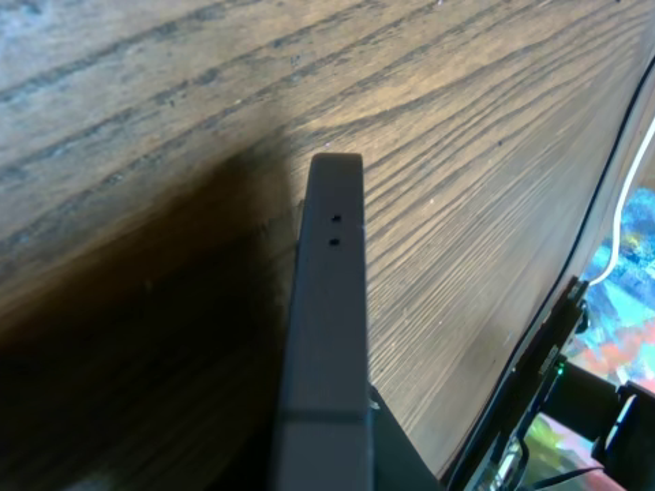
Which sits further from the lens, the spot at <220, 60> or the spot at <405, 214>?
The spot at <405, 214>.
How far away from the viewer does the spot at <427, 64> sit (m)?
0.102 m.
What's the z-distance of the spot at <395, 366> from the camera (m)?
0.168 m.
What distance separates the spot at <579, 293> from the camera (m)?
0.537 m.
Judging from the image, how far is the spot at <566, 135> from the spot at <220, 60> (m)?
0.225 m.
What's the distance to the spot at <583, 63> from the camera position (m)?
0.202 m.
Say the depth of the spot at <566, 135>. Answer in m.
0.233 m.
